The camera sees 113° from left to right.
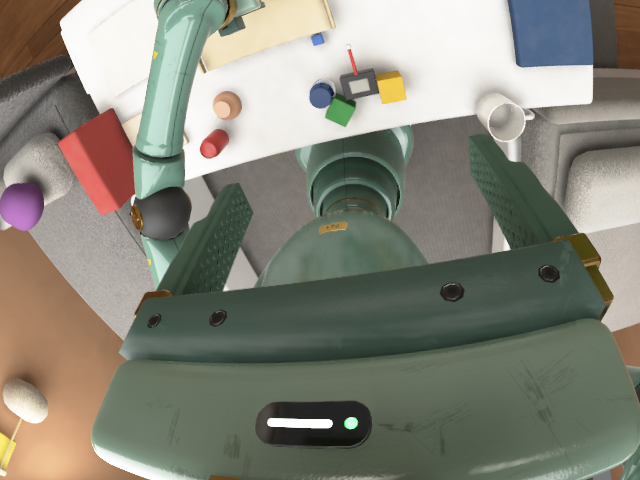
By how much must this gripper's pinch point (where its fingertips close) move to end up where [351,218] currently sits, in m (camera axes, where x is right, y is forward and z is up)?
(0.049, 0.512, 0.014)

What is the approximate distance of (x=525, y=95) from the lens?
58.5 cm

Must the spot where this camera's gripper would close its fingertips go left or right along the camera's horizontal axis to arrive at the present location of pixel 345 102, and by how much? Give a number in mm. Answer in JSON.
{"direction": "right", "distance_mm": 37}

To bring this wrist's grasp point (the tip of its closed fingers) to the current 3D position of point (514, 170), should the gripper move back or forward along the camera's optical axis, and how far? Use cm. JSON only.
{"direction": "back", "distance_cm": 5.0}

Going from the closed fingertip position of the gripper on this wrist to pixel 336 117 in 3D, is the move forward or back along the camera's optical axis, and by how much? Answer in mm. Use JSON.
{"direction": "forward", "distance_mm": 497}

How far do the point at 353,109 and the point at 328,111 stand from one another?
0.052 meters

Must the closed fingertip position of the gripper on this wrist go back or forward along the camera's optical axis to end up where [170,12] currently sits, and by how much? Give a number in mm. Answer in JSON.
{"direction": "forward", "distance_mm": 113}

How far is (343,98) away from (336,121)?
0.177 ft

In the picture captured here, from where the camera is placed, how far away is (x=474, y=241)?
172.0 cm

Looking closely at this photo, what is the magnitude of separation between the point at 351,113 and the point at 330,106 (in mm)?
46

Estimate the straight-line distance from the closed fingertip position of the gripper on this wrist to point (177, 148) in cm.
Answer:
33.8

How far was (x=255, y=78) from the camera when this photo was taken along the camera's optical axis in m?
0.652

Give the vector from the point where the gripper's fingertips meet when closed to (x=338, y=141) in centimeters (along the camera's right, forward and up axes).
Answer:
(4.2, 83.3, 27.8)

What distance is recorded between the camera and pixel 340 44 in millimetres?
587

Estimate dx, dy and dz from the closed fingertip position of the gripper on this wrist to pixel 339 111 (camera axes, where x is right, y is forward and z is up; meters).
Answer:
(0.025, 0.488, 0.237)

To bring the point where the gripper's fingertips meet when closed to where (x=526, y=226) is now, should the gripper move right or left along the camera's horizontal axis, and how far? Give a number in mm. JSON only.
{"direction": "right", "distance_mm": 45}

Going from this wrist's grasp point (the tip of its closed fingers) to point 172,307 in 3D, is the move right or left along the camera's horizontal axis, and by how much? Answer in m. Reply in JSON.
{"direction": "left", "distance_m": 0.054}

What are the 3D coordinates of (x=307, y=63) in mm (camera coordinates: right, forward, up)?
(-27, 621, 377)

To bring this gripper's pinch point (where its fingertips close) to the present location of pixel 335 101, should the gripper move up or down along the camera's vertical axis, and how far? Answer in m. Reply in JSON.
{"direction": "up", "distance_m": 0.254}

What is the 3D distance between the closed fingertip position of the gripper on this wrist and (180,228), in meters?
0.369
